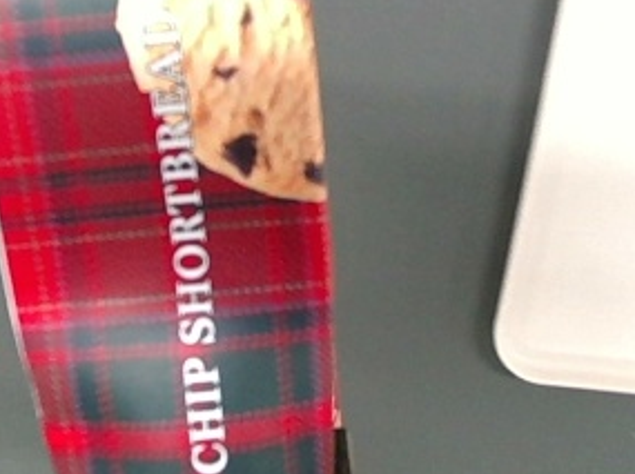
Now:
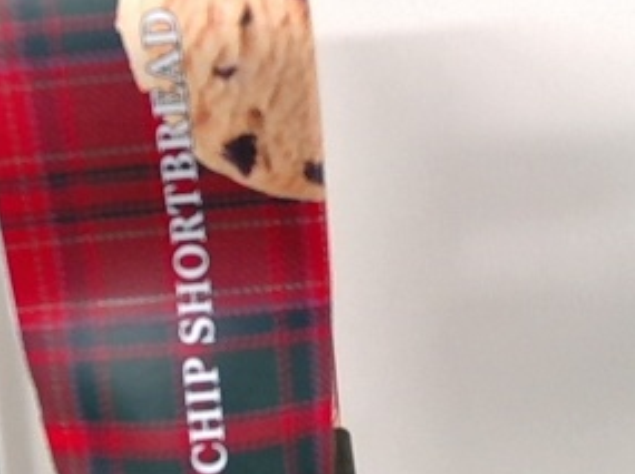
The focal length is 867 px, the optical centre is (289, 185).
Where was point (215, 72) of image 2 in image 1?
moved
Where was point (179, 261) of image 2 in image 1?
moved
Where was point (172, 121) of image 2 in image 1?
moved
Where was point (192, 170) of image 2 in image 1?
moved
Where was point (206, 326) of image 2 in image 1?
moved
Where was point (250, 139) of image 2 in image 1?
moved
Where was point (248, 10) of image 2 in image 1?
moved
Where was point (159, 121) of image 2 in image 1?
moved
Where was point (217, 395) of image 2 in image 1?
moved
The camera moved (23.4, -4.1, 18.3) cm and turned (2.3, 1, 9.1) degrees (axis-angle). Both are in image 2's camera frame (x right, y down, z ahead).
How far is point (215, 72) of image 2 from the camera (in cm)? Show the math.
Same point in image 1: it moved, so can't triangulate
Depth ≈ 9.0 cm
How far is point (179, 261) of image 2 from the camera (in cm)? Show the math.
Same point in image 1: it moved, so can't triangulate
Depth ≈ 9.5 cm
